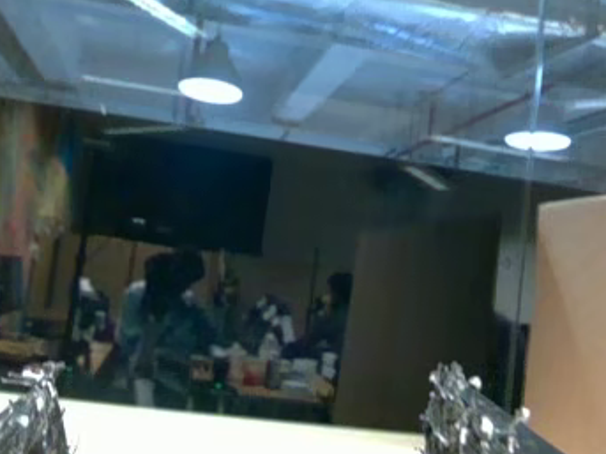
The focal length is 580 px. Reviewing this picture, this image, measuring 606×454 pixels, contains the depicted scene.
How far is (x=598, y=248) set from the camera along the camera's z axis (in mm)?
807

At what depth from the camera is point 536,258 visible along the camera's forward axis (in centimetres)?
94.8

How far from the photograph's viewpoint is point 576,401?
802 millimetres

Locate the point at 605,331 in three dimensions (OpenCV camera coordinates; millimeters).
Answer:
(380, 132, 774)

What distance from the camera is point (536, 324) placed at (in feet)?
2.964

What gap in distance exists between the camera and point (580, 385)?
2.631ft

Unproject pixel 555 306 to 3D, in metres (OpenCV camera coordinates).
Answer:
(0.359, 0.114, 0.868)

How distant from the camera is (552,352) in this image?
862 mm

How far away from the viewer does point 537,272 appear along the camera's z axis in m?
0.916

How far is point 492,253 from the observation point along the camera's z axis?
1.006 m

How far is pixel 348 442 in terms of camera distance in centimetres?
87.6
